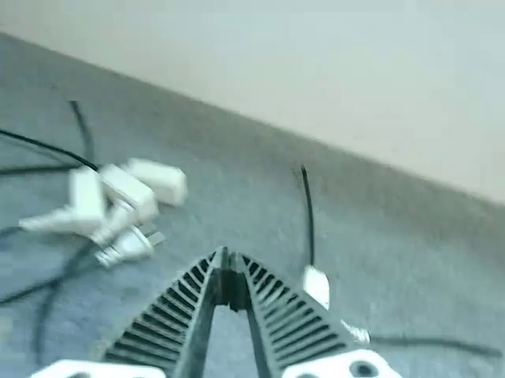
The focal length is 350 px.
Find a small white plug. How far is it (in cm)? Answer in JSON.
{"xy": [132, 246], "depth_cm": 28.2}
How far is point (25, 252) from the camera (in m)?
0.272
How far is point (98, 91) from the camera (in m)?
0.414
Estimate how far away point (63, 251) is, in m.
0.279
